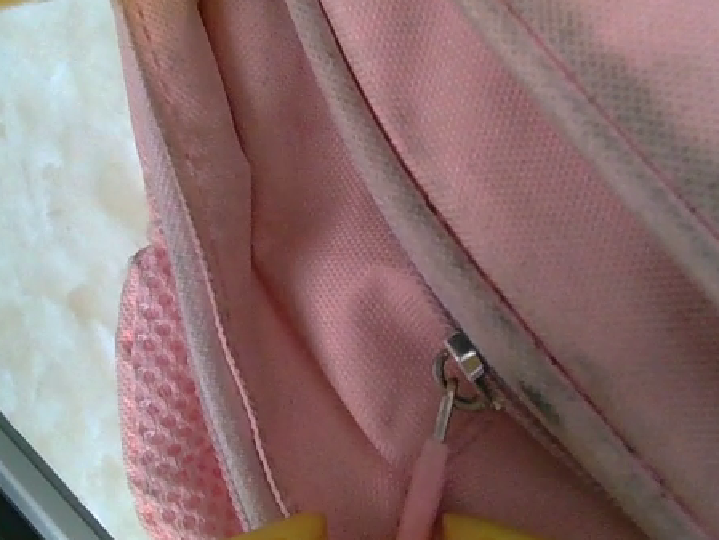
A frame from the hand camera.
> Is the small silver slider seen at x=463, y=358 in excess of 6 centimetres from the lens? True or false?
true
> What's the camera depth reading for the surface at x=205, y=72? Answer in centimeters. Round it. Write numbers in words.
eleven centimetres
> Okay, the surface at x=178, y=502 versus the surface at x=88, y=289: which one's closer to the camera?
the surface at x=178, y=502
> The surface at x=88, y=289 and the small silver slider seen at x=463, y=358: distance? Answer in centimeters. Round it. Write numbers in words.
fourteen centimetres
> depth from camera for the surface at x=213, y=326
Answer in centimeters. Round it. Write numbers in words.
ten centimetres
